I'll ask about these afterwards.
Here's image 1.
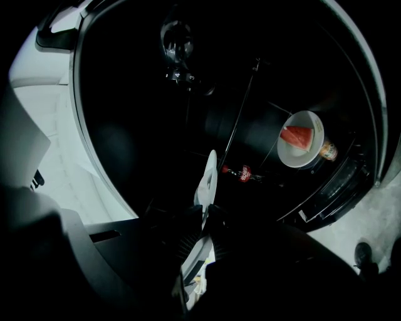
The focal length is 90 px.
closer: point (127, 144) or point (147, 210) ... point (127, 144)
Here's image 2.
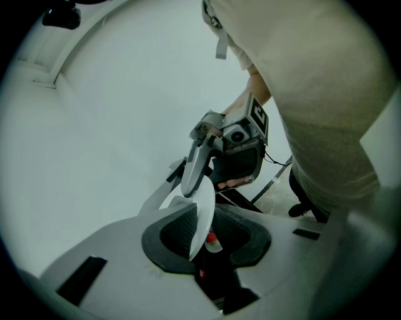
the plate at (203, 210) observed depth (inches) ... 4.2
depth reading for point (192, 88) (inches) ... 21.8
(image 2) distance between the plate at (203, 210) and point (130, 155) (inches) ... 28.0
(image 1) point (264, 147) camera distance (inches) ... 11.9
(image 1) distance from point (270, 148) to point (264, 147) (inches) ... 1.0
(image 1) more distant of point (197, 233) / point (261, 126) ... point (261, 126)
